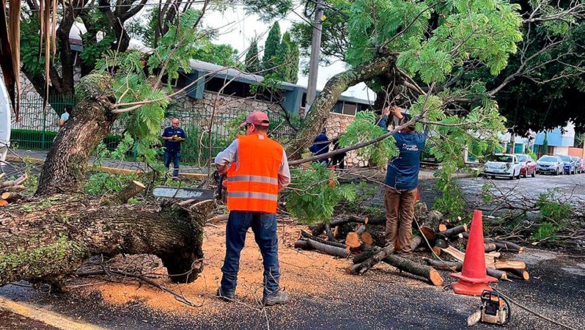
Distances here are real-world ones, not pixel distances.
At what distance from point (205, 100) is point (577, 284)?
1521 centimetres

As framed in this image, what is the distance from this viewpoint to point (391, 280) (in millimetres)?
6139

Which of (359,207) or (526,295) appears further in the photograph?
(359,207)

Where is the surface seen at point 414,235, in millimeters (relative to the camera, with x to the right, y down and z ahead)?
(1650, 947, 7819)

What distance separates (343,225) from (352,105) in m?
22.7

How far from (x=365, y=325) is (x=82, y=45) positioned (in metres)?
16.6

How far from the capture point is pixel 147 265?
5.89 m

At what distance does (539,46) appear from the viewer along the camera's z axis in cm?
1038

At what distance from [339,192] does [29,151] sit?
14836 millimetres

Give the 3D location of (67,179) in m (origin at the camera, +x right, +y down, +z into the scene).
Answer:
(-1.97, 0.13, 4.98)

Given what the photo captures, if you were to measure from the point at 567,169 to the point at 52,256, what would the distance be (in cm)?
4297

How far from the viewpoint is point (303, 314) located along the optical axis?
189 inches

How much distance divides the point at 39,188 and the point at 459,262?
15.1 ft

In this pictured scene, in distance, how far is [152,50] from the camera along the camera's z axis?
5.49 m

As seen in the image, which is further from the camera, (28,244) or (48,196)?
(48,196)

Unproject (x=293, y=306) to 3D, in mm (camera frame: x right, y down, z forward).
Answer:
(9, 1227, 5001)

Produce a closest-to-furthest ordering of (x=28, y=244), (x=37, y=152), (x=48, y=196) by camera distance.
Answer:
(x=28, y=244)
(x=48, y=196)
(x=37, y=152)

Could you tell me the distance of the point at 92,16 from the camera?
54.7 ft

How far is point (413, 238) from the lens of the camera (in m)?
7.56

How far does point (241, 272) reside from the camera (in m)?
5.94

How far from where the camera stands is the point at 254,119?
5.04 m

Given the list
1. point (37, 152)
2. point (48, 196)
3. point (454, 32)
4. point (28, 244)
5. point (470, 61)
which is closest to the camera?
point (28, 244)

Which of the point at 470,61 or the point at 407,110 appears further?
the point at 470,61
